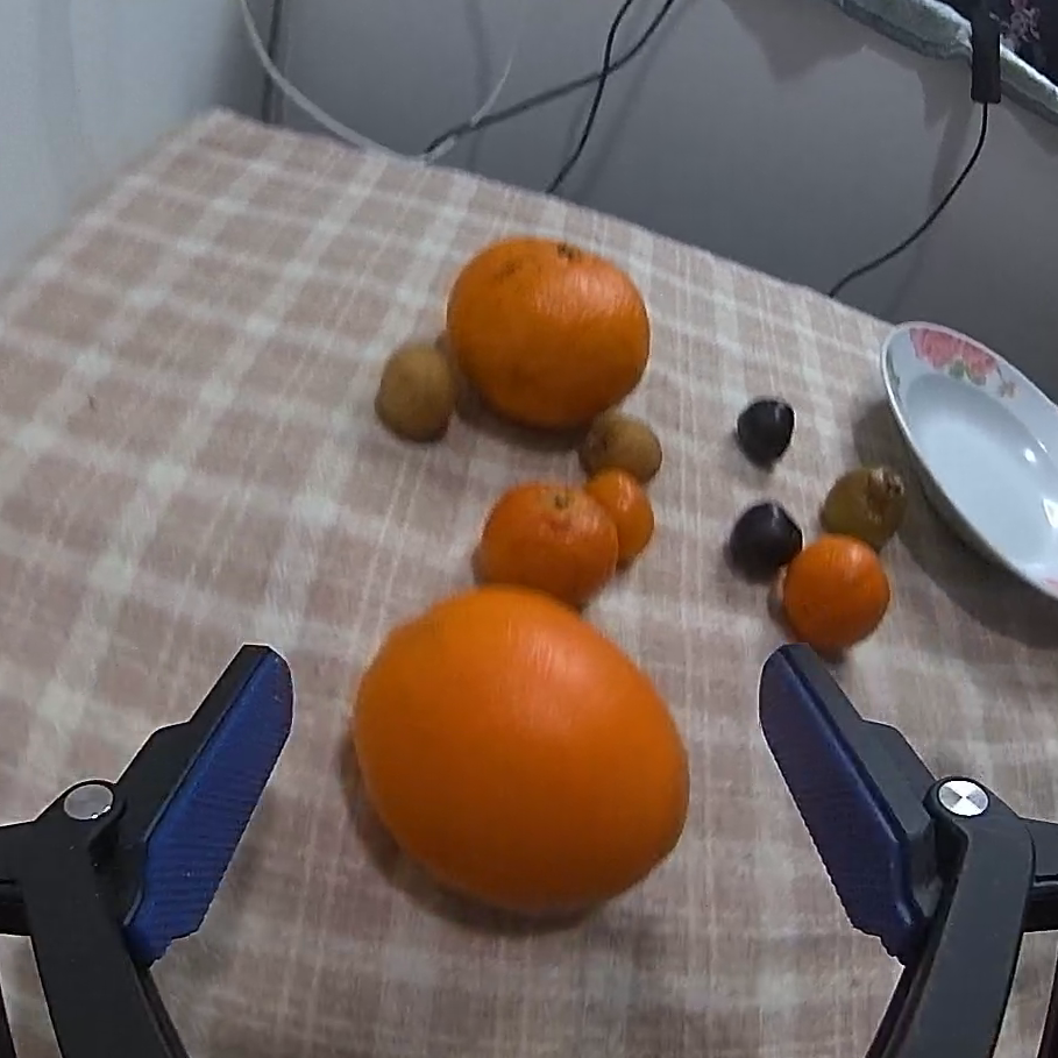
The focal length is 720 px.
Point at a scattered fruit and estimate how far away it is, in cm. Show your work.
Position in the image: (552, 541)
Edges: (485, 521), (618, 559)
Apparent size = √((618 - 485)² + (559 - 521)²) = 138 px
Physical size ≈ 3.9 cm
Distance from the camera = focal length × physical size / apparent size = 720 × 3.9 / 138 = 20.3 cm
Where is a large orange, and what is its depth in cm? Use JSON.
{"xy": [519, 757], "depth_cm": 12.1}
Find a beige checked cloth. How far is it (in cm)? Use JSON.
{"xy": [144, 468], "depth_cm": 19.7}
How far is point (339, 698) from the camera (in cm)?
17.2
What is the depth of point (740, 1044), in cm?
13.3
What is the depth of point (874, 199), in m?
0.50
